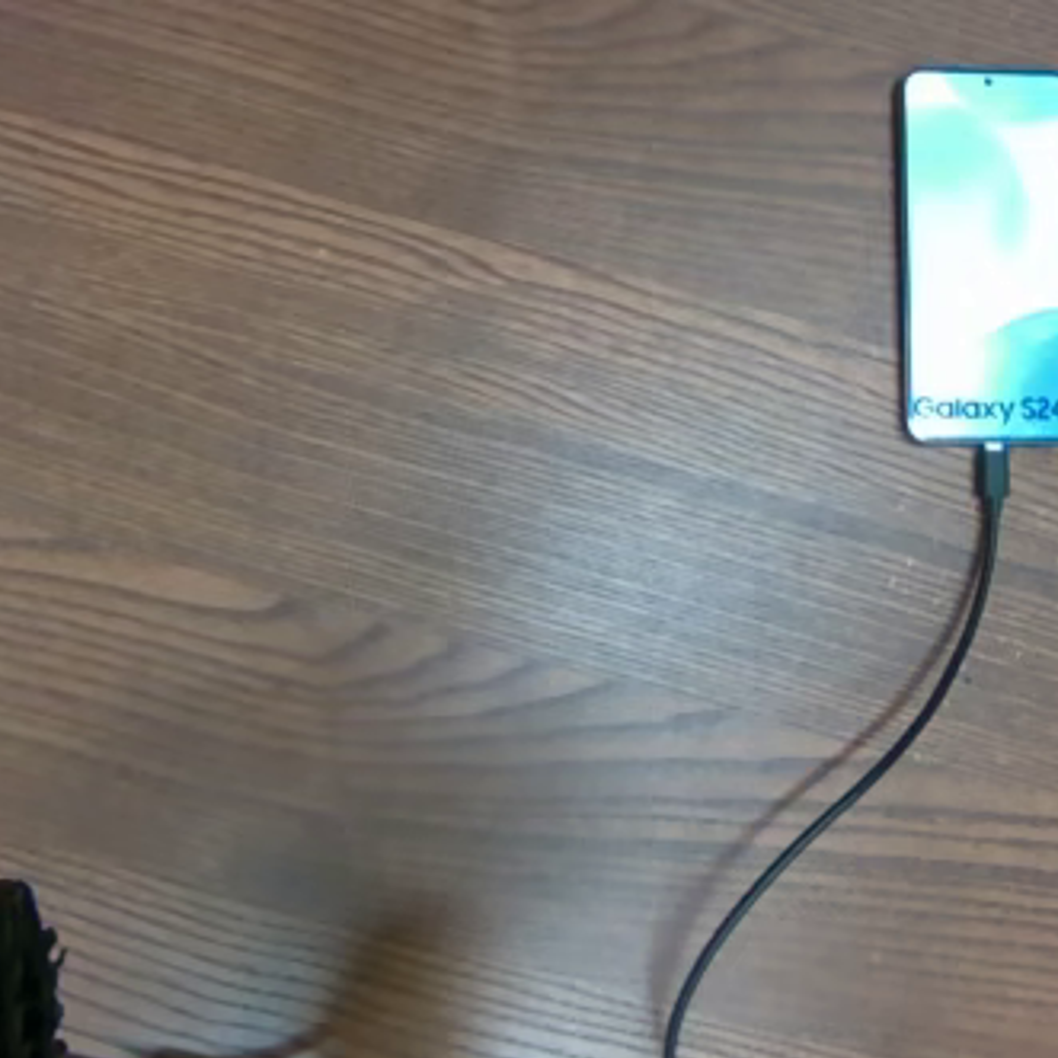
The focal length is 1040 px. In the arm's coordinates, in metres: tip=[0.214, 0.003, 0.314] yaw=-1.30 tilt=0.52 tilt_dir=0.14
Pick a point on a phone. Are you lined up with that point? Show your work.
Phone: at (986, 116)
Going straight down, the gripper lands at: (485, 708)
Error right in the image ≈ 0.202 m
Error up in the image ≈ 0.246 m
Image right, in the arm's axes = (cos(yaw), sin(yaw)) = (cos(-1.30), sin(-1.30)) = (0.267, -0.964)
Image up, in the arm's axes = (-sin(yaw), cos(yaw)) = (0.964, 0.267)
Move = error right × image right + error up × image up = 0.202 × (0.267, -0.964) + 0.246 × (0.964, 0.267) = (0.291, -0.129) m
Goal = tip + move = (0.214, 0.003) + (0.291, -0.129) = (0.505, -0.126) m
Length of the move = √(0.291² + (-0.129)²) = 0.318 m
Lined up (within 0.02 m)? 0.318 ≥ 0.02, so no
